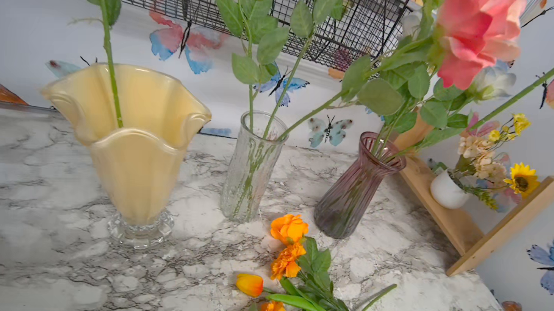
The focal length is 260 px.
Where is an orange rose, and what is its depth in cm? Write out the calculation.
Position in the image: (290, 228)
Opposite edges: (277, 239), (300, 216)
Apparent size = sqrt((300 - 277)**2 + (239 - 216)**2) = 33 px
Physical size ~ 6.0 cm
Distance from the camera = focal length * physical size / apparent size = 260 * 6.0 / 33 = 47.3 cm
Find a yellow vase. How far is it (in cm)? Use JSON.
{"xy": [138, 154], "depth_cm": 26.1}
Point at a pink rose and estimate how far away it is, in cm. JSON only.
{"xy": [479, 14], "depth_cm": 17.3}
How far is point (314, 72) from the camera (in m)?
0.635
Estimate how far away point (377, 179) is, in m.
0.464
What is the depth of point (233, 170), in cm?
43.3
